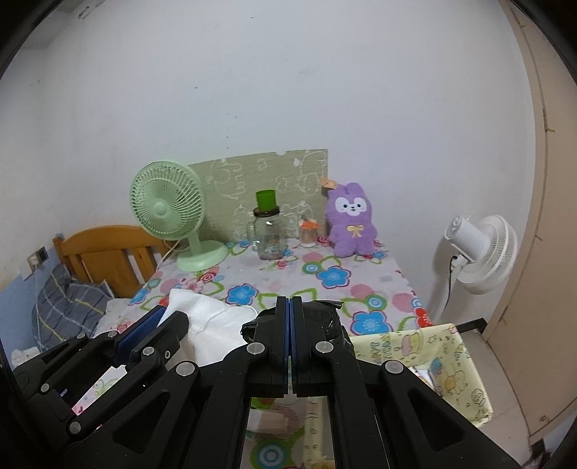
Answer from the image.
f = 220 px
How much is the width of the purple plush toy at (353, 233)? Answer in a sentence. That'd be about 11.7 cm.
